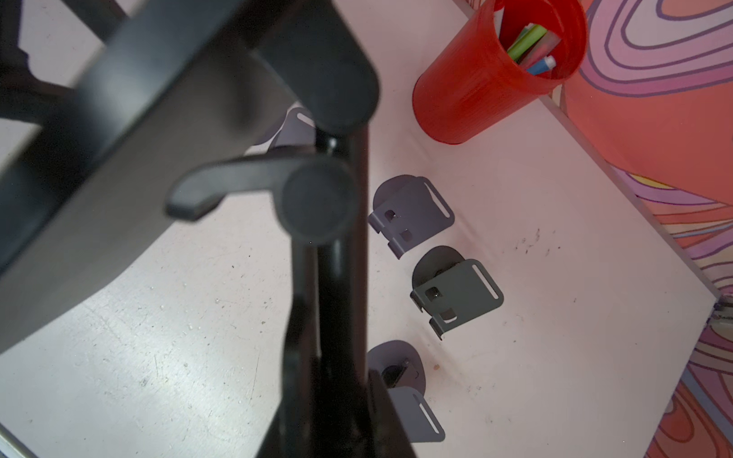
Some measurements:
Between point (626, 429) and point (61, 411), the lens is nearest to point (61, 411).
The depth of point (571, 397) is 44.9 centimetres.
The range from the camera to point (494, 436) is 41.1 centimetres.
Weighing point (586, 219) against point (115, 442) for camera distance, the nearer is point (115, 442).
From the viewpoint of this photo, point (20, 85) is 9.5 centimetres away.
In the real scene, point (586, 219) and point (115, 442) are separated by 64.5 centimetres, point to point.
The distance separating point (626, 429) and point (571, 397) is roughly 9.7 centimetres.
